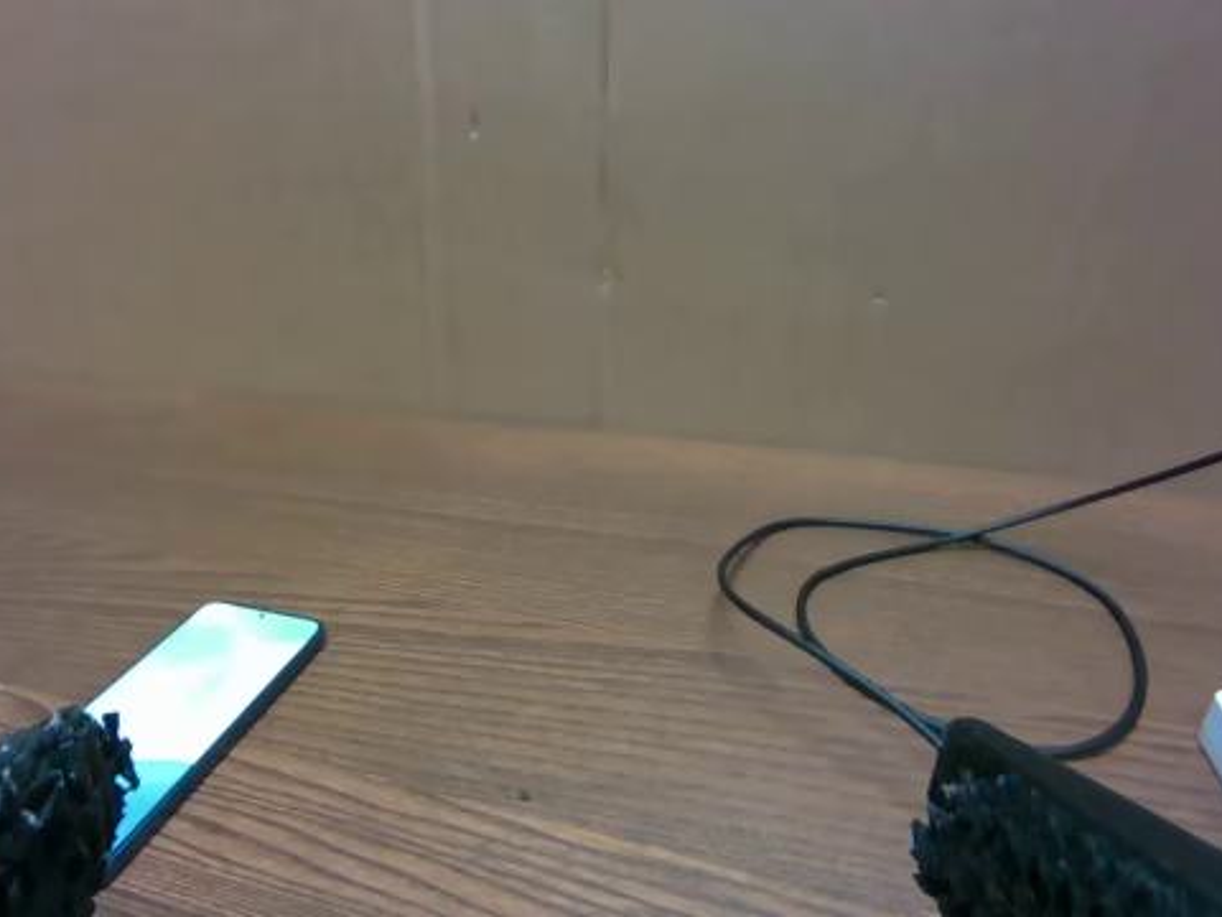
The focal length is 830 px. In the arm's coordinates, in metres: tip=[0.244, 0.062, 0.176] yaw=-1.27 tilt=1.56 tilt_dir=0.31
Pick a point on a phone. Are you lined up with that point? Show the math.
Phone: at (212, 676)
Going straight down, the gripper lands: below the picture
Error right in the picture ≈ -0.157 m
Error up in the picture ≈ 0.231 m
Picture right, in the arm's axes = (cos(yaw), sin(yaw)) = (cos(-1.27), sin(-1.27)) = (0.296, -0.955)
Picture up, in the arm's axes = (-sin(yaw), cos(yaw)) = (0.955, 0.296)
Move = error right × picture right + error up × picture up = -0.157 × (0.296, -0.955) + 0.231 × (0.955, 0.296) = (0.174, 0.218) m
Goal = tip + move = (0.244, 0.062) + (0.174, 0.218) = (0.418, 0.280) m
Length of the move = √(0.174² + 0.218²) = 0.279 m
Lined up (within 0.02 m)? 0.279 ≥ 0.02, so no
